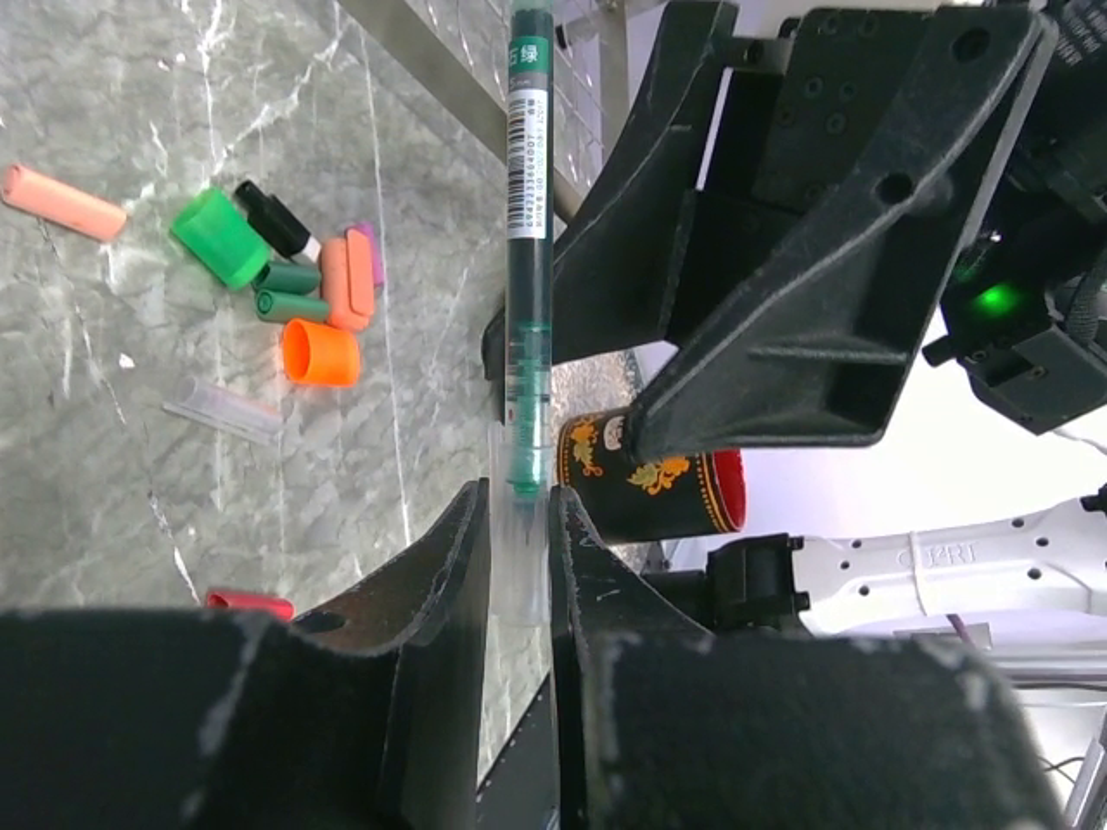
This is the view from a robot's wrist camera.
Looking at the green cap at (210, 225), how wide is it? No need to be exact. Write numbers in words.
Twenty-three millimetres.

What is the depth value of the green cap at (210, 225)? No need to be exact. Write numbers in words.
Two hundred forty-seven millimetres.

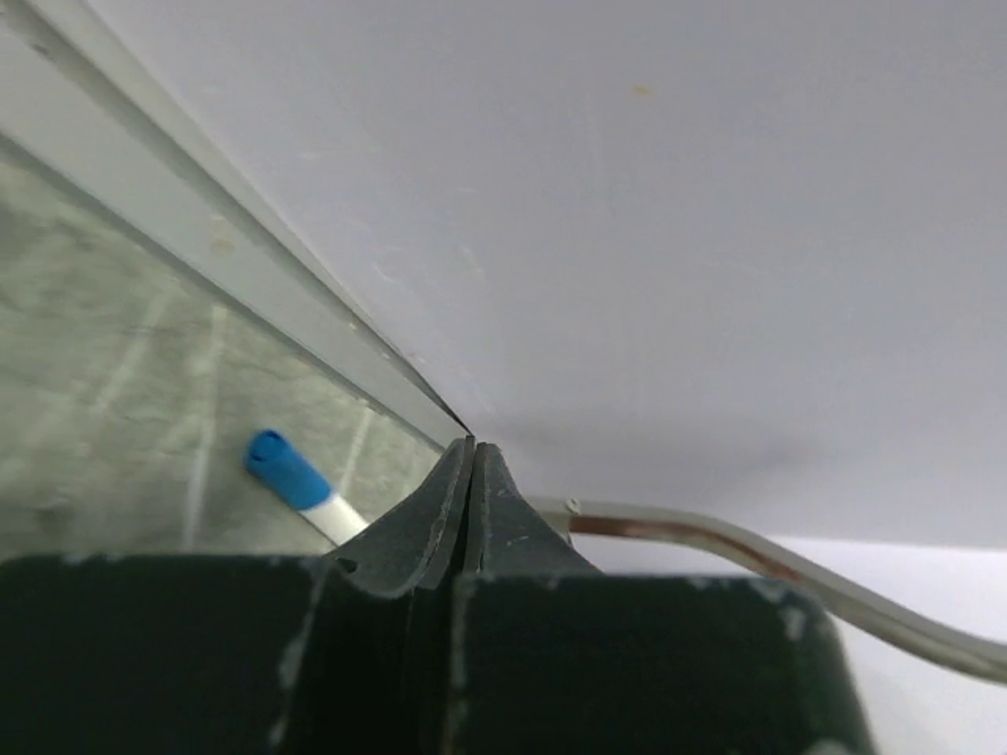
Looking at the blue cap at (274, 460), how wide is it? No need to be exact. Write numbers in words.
Twelve millimetres.

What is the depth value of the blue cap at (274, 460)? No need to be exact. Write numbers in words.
One hundred seventy-one millimetres.

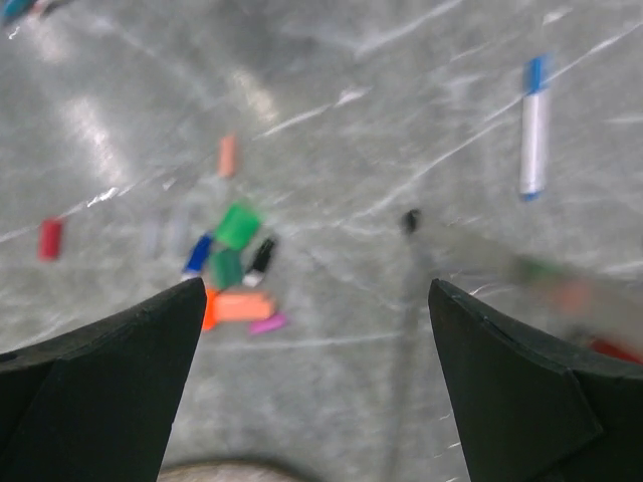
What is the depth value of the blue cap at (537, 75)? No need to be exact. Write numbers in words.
Three hundred forty-six millimetres.

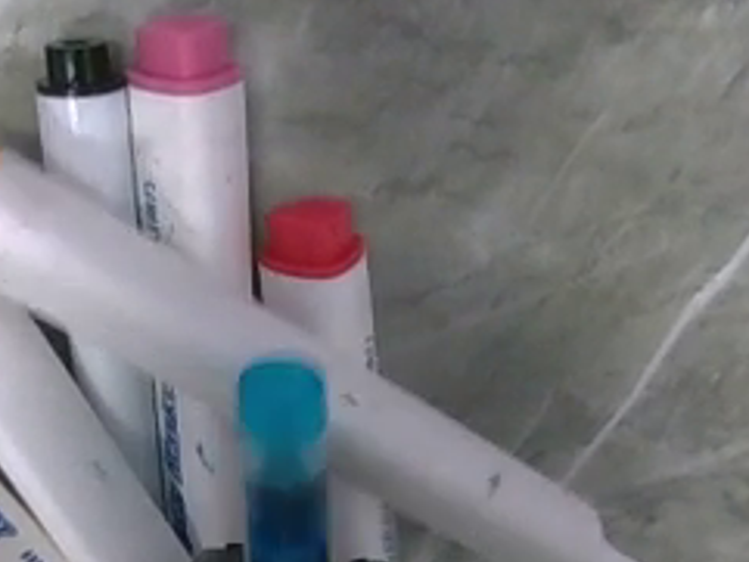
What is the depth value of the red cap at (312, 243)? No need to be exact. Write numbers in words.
One hundred forty-five millimetres.

